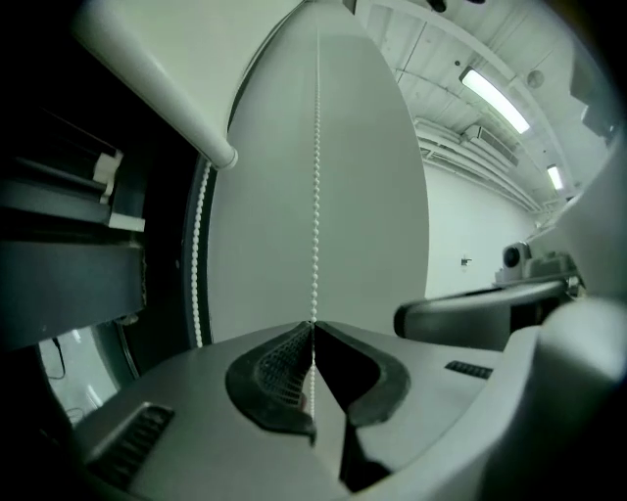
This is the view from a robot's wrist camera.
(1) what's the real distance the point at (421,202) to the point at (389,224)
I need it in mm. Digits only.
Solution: 49
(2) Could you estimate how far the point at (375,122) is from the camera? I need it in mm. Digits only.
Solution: 135
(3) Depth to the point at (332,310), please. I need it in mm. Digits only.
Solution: 136
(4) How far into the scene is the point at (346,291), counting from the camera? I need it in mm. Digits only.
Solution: 136
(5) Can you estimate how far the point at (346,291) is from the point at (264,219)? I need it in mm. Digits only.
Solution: 105
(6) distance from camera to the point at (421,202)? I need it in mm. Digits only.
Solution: 133
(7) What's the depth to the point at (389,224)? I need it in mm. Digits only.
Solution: 134
